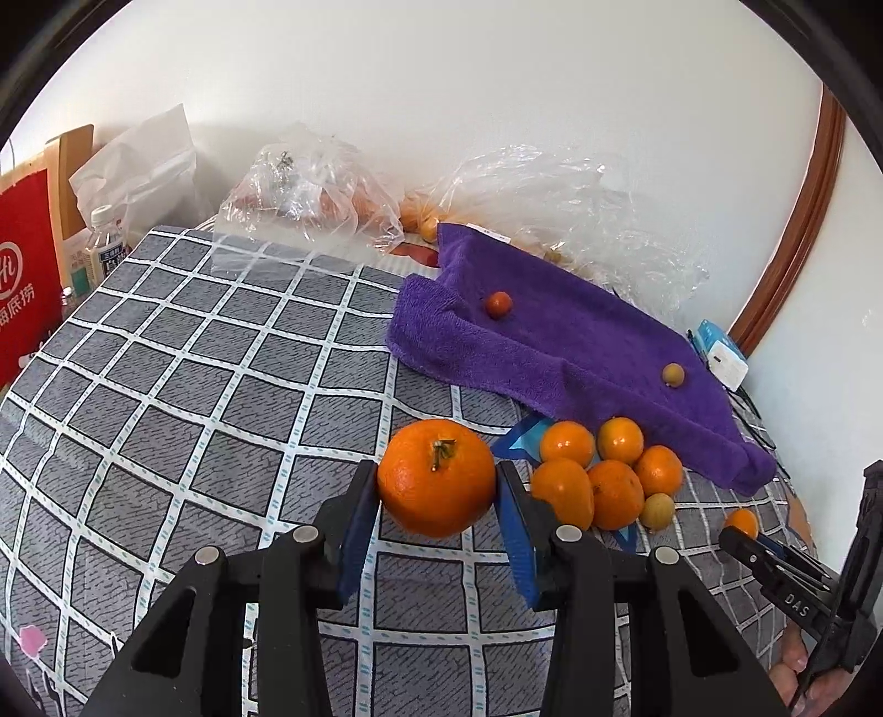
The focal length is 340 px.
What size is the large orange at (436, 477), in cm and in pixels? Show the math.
Real size ≈ 4.1 cm
Edges: (436, 418), (436, 539)
Apparent size = 539 − 418 = 121 px
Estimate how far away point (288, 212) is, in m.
0.263
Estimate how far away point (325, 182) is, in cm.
28.4
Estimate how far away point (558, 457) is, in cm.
17.1
